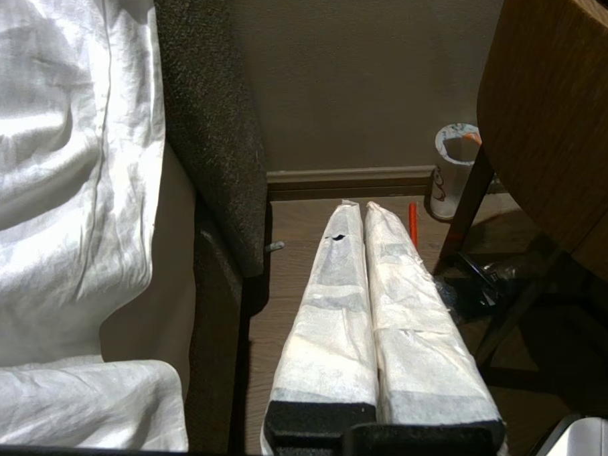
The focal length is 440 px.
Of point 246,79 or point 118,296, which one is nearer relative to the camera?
point 118,296

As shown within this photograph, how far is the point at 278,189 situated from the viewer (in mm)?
918

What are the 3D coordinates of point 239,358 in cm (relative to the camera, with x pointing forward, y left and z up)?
(73.2, 11.0, -22.3)

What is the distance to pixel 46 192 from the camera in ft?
0.751

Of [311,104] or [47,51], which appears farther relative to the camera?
[311,104]

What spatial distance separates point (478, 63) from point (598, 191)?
0.461 m

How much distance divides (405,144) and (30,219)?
702 millimetres

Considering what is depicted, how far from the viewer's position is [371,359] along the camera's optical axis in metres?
0.078

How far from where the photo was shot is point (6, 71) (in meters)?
0.234

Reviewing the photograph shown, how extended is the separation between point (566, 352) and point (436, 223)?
13.18 inches

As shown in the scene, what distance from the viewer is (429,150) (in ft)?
2.757

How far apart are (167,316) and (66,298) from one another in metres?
0.170

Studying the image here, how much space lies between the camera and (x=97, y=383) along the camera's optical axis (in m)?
0.200

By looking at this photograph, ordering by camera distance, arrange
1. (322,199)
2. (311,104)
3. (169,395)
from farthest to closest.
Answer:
1. (322,199)
2. (311,104)
3. (169,395)

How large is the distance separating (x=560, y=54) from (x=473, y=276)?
0.573 metres

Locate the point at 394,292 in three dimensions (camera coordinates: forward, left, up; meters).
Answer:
(0.096, -0.020, -0.015)

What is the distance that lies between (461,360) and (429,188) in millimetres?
826

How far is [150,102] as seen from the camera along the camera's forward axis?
28.6 centimetres

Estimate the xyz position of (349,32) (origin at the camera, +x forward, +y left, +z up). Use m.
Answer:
(0.622, -0.065, 0.279)

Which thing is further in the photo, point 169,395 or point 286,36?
point 286,36

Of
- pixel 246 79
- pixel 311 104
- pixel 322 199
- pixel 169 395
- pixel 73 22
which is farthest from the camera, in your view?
pixel 322 199

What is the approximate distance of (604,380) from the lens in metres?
0.688

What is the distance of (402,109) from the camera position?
2.456ft
